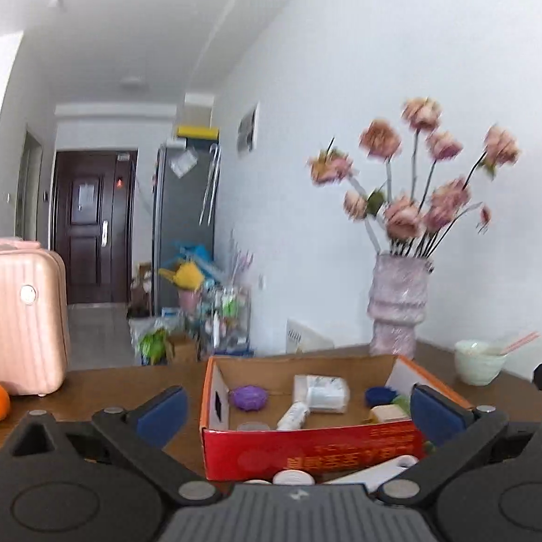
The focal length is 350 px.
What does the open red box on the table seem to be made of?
It seems to be made of cardboard.
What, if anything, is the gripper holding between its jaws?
The gripper isn't holding anything.
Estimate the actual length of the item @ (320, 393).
It measures roughly 3 in.
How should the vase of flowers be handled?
Gently, keeping it upright.
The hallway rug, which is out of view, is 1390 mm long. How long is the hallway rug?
The hallway rug is 1390 mm long.
